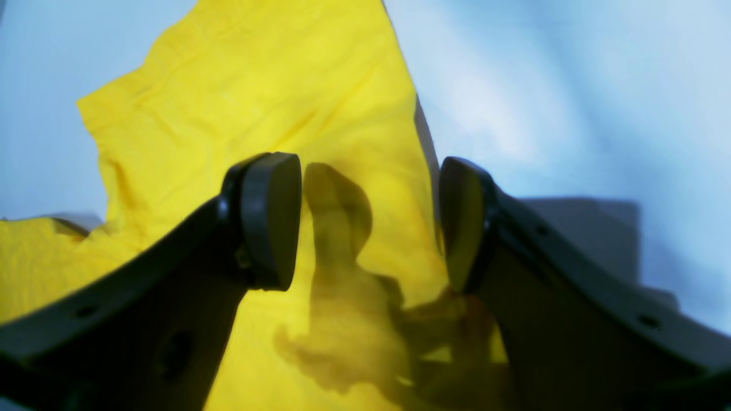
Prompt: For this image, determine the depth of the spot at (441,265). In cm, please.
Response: 12.5 cm, roughly.

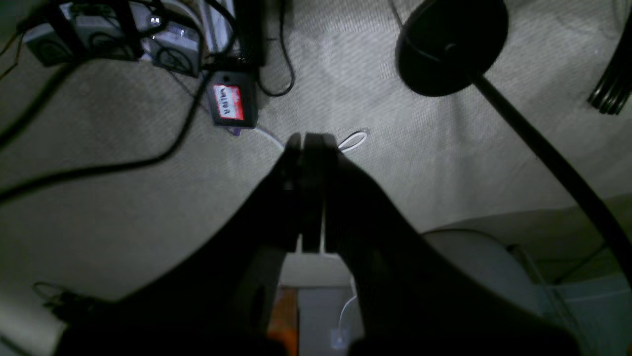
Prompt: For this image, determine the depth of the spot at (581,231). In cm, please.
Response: 109.1 cm, roughly.

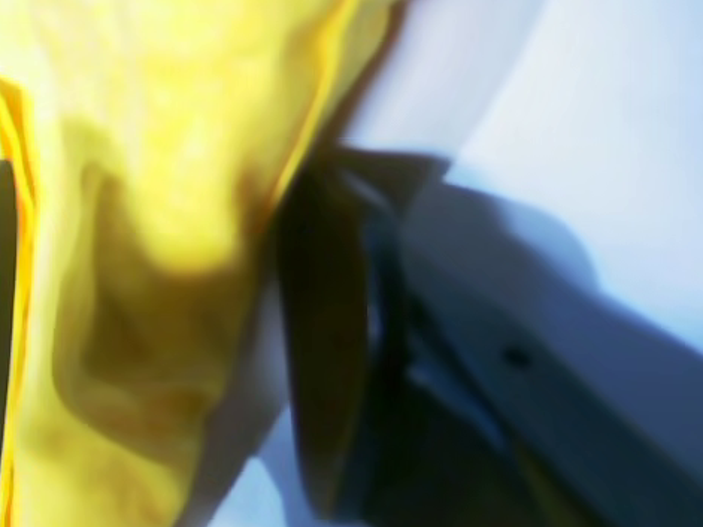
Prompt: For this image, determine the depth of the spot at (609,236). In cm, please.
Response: 9.6 cm, roughly.

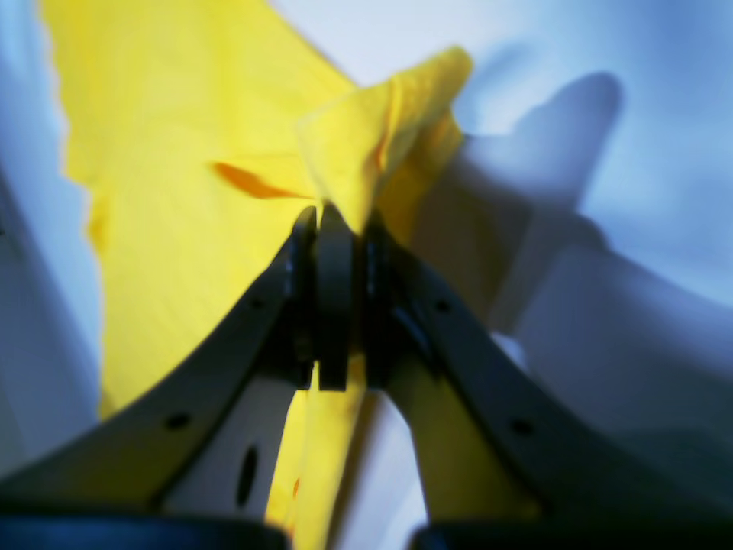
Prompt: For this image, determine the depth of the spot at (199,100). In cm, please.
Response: 24.7 cm, roughly.

